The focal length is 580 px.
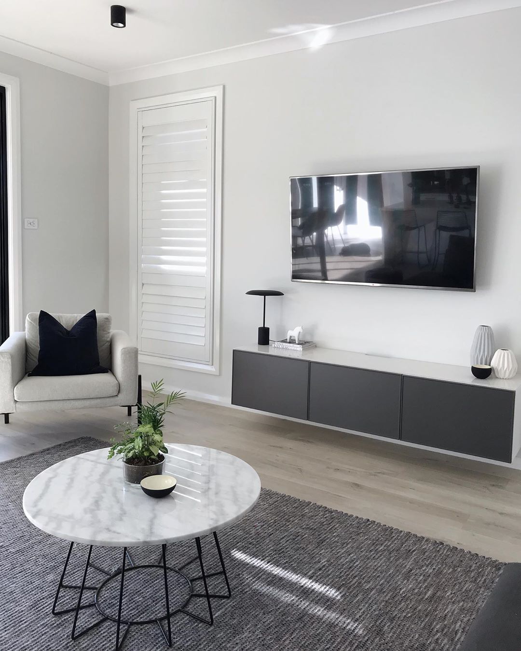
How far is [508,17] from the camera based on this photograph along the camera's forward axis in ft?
10.8

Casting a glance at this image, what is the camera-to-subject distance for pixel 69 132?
4875mm

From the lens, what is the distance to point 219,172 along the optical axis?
4535 millimetres

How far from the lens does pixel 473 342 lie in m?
3.45

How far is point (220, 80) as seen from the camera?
4.49 meters

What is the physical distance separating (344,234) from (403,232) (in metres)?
0.41

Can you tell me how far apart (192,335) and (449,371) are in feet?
7.17

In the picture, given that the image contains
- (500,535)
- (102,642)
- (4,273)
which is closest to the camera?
(102,642)

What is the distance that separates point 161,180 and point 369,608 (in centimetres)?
381

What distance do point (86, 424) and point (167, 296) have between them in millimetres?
1339

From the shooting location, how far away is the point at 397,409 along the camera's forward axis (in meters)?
3.39

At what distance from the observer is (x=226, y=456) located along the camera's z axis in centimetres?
238

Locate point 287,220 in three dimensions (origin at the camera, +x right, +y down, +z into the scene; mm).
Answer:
(197, -757, 4219)

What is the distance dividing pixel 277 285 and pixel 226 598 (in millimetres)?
2580

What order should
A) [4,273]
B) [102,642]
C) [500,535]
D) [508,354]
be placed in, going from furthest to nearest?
1. [4,273]
2. [508,354]
3. [500,535]
4. [102,642]

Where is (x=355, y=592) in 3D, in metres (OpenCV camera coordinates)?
(0.35, 0.99, 2.16)

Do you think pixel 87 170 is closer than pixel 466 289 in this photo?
No

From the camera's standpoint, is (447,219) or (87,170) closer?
(447,219)

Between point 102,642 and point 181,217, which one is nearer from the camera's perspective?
point 102,642

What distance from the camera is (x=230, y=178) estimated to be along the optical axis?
177 inches

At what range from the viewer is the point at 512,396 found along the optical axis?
303cm

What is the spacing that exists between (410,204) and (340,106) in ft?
2.95

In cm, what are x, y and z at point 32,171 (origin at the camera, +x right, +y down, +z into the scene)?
(-180, -122, 461)
